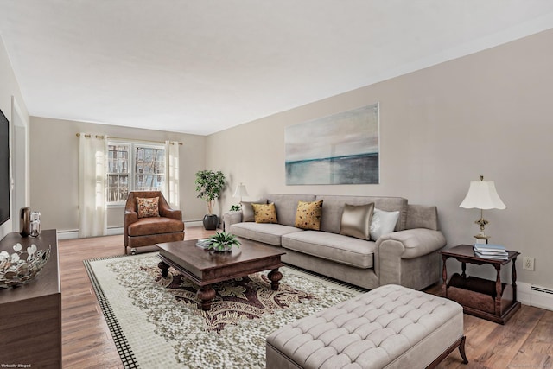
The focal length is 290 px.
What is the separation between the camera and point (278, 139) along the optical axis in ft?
17.6

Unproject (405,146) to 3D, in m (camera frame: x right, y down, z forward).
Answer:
(1.54, -0.45, 3.52)

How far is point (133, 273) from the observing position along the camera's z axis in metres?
3.56

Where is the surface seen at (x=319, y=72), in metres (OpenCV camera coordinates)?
(0.52, -1.36, 3.57)

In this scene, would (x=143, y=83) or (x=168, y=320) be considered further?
(x=143, y=83)

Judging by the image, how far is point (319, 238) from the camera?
3475mm

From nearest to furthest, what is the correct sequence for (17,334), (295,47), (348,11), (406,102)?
(17,334), (348,11), (295,47), (406,102)

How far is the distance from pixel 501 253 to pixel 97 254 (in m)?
5.13

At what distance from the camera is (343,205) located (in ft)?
12.9

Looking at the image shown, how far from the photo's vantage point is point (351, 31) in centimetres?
262

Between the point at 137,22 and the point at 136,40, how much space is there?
34cm

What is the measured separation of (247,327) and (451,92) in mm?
3054

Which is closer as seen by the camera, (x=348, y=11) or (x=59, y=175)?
(x=348, y=11)

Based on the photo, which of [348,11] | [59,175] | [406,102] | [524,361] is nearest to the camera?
[524,361]

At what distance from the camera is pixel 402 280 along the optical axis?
8.86 feet

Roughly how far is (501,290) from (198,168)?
21.5ft

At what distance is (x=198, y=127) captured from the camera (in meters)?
6.73

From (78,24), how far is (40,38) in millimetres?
549

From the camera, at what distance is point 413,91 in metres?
3.45

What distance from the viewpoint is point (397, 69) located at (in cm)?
349

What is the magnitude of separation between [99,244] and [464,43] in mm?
6117

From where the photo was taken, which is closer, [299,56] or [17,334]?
[17,334]

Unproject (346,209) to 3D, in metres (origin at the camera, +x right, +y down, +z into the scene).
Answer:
(0.87, 0.31, 3.63)
